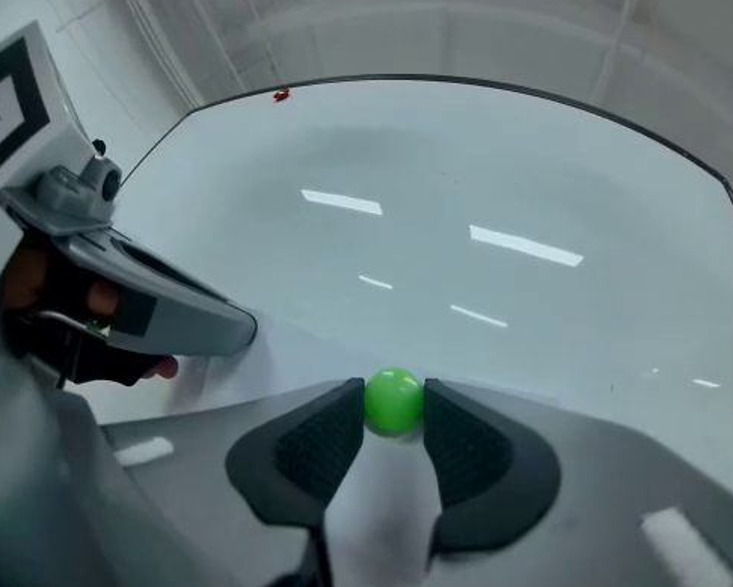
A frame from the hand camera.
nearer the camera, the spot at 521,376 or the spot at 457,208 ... The spot at 521,376.
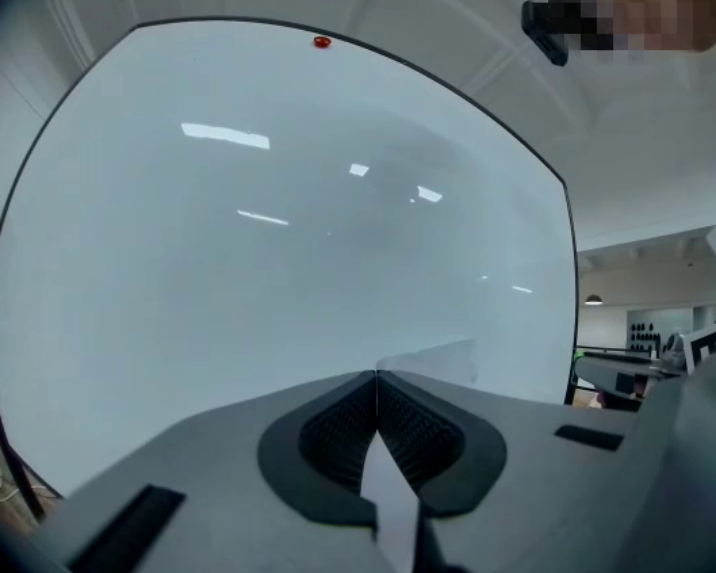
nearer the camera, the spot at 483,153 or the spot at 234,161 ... The spot at 234,161.
